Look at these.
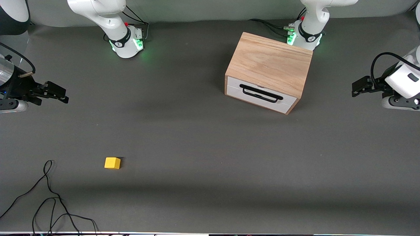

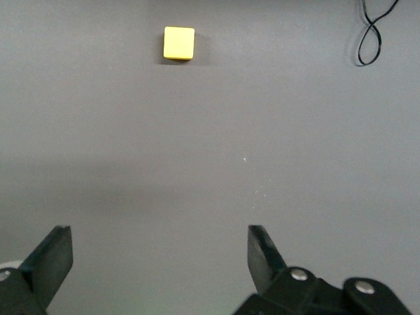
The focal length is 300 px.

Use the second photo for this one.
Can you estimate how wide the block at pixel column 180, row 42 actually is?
54mm
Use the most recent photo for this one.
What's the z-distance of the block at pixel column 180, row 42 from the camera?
508mm
